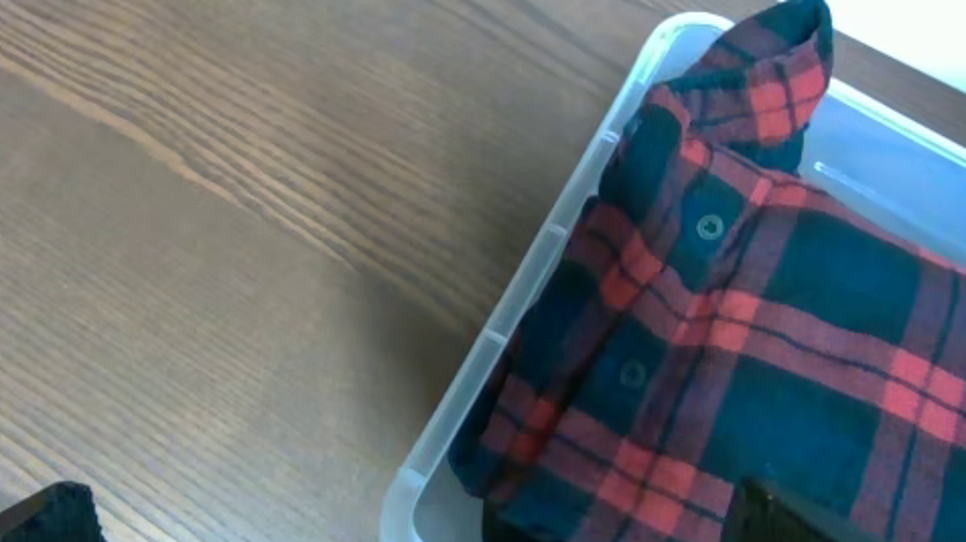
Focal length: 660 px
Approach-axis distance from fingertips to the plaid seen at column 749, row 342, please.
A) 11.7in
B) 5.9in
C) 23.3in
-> B
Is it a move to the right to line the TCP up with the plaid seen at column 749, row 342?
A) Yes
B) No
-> A
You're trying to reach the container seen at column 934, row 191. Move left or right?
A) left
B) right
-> B
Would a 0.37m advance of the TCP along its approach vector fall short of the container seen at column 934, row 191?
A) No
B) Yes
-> A
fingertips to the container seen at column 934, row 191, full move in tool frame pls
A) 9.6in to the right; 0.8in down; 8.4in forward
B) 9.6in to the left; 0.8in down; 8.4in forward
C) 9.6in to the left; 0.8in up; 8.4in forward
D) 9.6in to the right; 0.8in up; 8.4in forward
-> A
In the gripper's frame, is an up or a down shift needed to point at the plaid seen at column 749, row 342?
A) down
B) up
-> A
